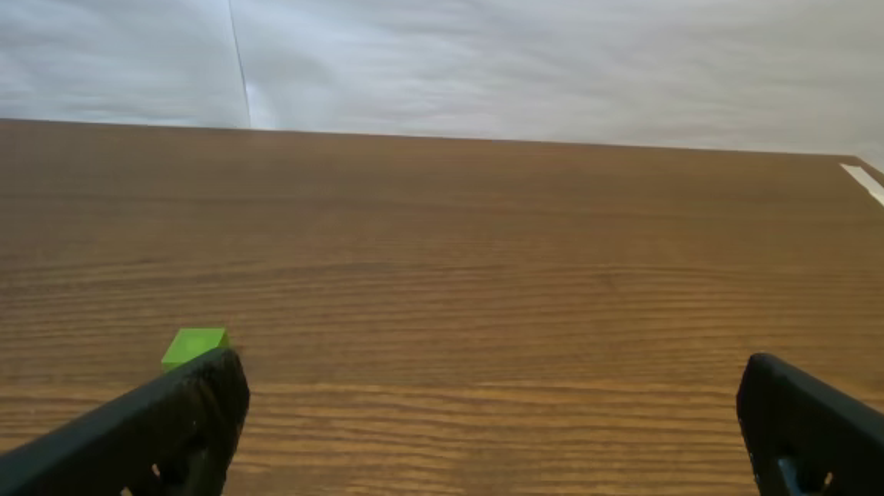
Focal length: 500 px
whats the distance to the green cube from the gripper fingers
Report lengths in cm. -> Roughly 25.9 cm.
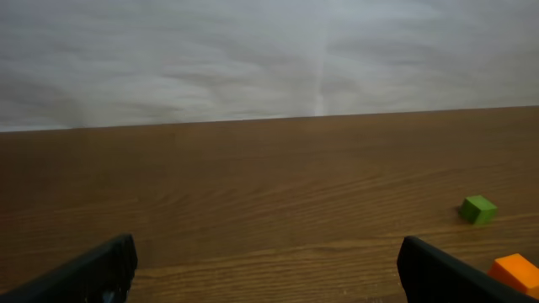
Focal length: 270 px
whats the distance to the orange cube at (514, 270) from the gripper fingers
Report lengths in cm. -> Roughly 22.9 cm.
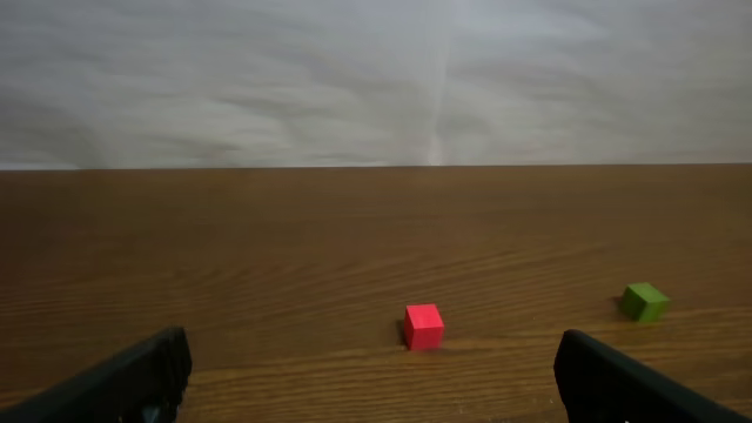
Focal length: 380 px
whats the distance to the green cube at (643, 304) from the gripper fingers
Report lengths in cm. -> Roughly 37.8 cm.
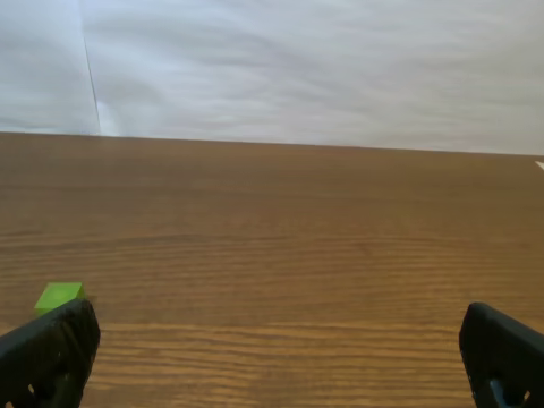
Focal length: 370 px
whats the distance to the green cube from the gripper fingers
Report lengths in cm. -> Roughly 25.9 cm.
